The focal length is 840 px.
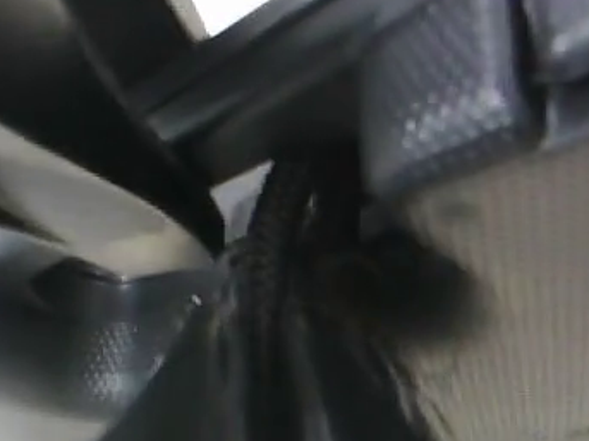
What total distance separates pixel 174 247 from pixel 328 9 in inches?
1.84

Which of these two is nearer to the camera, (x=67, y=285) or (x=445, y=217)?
(x=445, y=217)

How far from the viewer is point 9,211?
0.406ft

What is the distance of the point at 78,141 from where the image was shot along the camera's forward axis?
0.098 meters

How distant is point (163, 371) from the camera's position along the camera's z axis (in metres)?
0.095

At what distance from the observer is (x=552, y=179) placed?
3.38 inches

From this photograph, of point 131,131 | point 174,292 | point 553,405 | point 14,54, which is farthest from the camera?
point 174,292

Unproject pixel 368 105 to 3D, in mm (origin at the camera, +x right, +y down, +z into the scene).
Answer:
(8, -13, 97)

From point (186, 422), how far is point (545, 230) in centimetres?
4.4

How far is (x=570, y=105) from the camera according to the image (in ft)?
0.263

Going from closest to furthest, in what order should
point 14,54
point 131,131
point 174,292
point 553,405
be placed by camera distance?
point 14,54, point 131,131, point 553,405, point 174,292

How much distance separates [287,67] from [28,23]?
35mm

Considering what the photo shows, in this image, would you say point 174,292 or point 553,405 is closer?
point 553,405

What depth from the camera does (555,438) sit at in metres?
0.166

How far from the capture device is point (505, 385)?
14.1cm

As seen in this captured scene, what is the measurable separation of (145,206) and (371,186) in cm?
3.7

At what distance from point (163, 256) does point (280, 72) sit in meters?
0.040

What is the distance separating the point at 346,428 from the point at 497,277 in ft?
0.108

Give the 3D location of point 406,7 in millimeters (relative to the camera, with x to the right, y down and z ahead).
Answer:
(13, -24, 95)

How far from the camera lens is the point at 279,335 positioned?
10.7cm

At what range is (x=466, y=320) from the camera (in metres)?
0.120

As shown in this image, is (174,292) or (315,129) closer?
(315,129)

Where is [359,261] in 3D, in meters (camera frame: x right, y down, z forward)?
(0.009, 0.006, 0.120)
